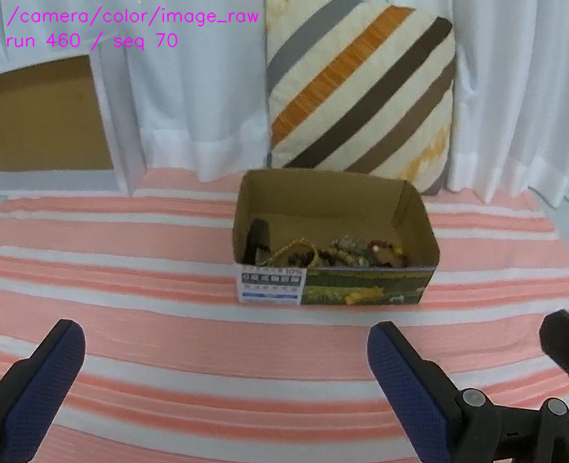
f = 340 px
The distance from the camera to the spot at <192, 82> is 58 centimetres.
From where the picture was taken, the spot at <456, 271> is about 55 centimetres away.
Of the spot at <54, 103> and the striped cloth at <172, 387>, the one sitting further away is the spot at <54, 103>.
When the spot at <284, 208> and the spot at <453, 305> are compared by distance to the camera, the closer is the spot at <453, 305>.
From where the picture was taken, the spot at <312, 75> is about 57 centimetres away.
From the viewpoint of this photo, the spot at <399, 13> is 53 centimetres away.
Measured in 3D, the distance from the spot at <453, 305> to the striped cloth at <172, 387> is 42 centimetres.
